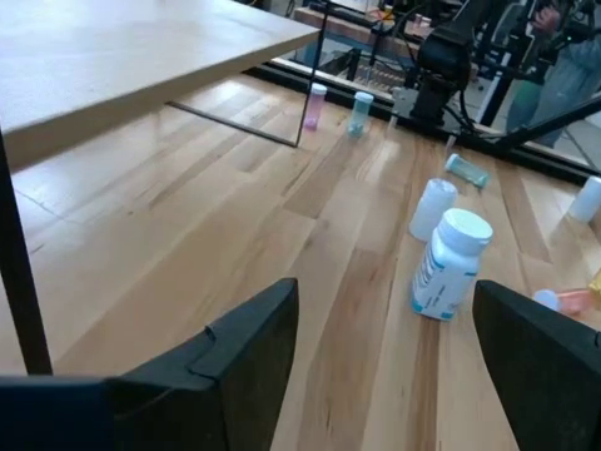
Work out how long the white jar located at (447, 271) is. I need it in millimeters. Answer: 90 mm.
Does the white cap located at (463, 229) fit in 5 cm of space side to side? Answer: Yes.
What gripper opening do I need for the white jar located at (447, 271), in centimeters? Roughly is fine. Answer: 4 cm.
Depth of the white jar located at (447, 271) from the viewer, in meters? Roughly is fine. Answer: 0.31 m.
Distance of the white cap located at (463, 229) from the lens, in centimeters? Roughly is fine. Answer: 30 cm.
